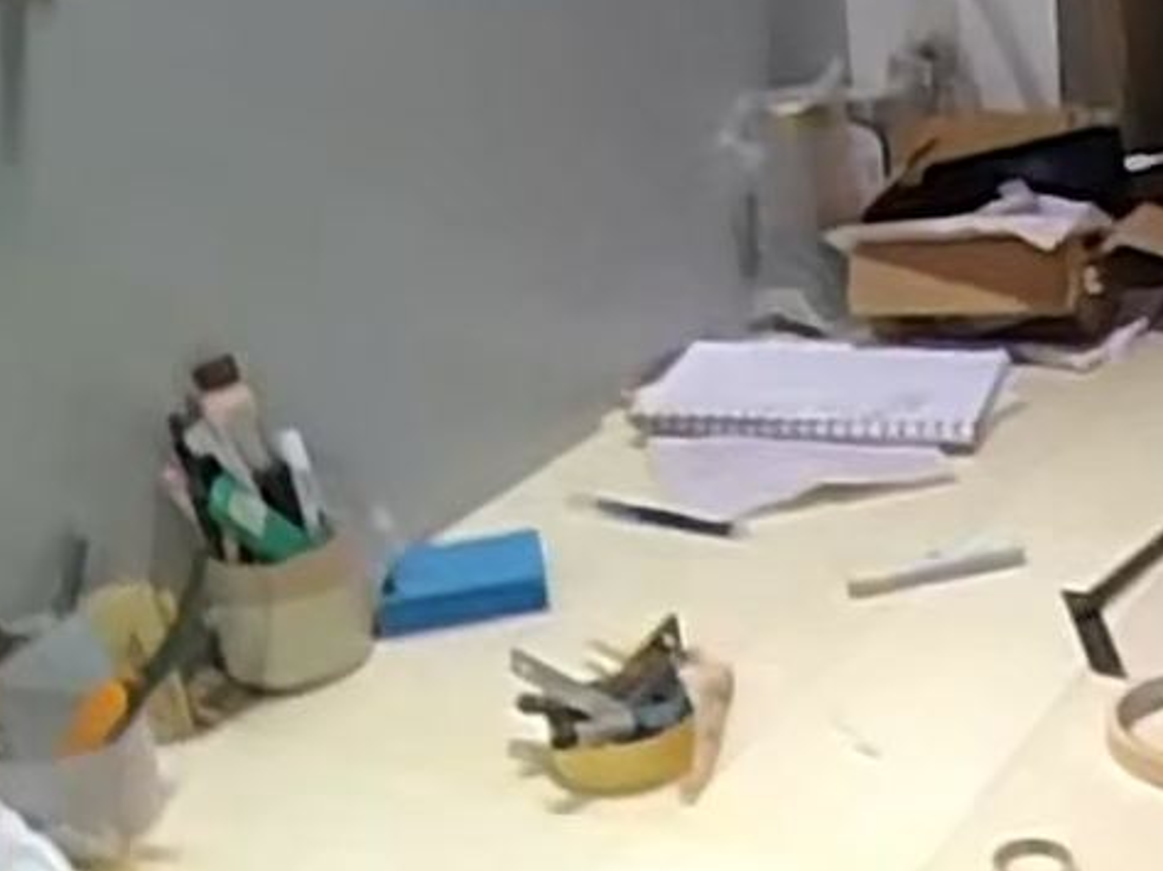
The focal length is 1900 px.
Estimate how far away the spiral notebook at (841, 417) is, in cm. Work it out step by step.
Endpoints: (629, 417), (1002, 391)
Actual span ≈ 26.6 cm
Apparent span = sqrt((1002 - 629)^2 + (417 - 391)^2) = 374 px
Distance from the camera = focal length * actual span / apparent span = 1900 * 26.6 / 374 = 135.1 cm
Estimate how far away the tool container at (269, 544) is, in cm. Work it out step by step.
Endpoints: (209, 354), (321, 687)
Actual span ≈ 20.0 cm
Apparent span = sqrt((321 - 209)^2 + (687 - 354)^2) = 351 px
Distance from the camera = focal length * actual span / apparent span = 1900 * 20.0 / 351 = 108.3 cm
